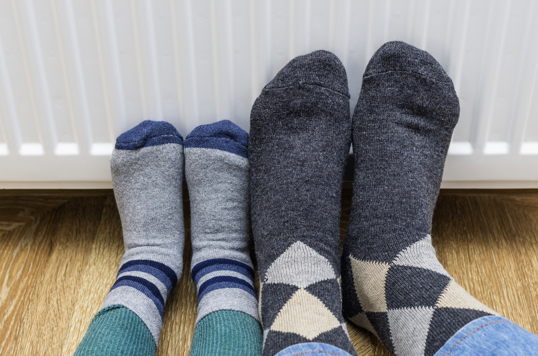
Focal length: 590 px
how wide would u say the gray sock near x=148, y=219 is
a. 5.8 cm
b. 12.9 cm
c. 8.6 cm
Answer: a
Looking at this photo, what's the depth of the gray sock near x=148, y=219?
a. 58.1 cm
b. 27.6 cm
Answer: a
